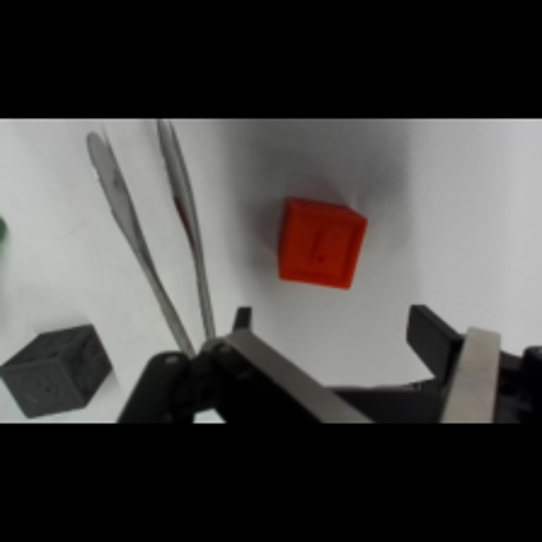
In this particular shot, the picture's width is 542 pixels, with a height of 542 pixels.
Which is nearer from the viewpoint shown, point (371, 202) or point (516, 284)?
point (371, 202)

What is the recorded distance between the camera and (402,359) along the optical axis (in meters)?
0.299

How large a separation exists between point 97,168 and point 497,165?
0.321 metres

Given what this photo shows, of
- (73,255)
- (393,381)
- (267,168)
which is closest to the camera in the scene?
(267,168)

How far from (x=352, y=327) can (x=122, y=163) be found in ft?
0.813

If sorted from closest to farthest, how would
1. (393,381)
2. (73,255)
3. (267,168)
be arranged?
(267,168) → (73,255) → (393,381)

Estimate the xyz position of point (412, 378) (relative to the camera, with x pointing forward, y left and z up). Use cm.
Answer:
(30.7, -14.7, -10.9)

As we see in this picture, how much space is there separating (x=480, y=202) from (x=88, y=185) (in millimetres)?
325

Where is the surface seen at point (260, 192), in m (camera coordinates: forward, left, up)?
(0.240, 0.010, 0.068)

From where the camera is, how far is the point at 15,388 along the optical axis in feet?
0.809

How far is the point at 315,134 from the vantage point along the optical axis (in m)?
0.227

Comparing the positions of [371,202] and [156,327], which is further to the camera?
[156,327]

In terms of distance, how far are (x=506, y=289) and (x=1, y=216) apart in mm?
452

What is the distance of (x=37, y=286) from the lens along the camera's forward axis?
0.266 meters

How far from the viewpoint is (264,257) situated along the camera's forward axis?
0.852ft

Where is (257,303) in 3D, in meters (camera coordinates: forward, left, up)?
(0.275, 0.014, -0.027)

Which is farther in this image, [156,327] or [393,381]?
[393,381]

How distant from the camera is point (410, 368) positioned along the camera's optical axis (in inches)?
11.93

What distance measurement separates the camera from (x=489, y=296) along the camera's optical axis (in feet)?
0.909

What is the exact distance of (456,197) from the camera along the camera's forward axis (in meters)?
0.245

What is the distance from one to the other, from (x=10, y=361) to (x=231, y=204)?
0.229 meters

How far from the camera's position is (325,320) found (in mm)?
283

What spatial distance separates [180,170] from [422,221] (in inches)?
8.13
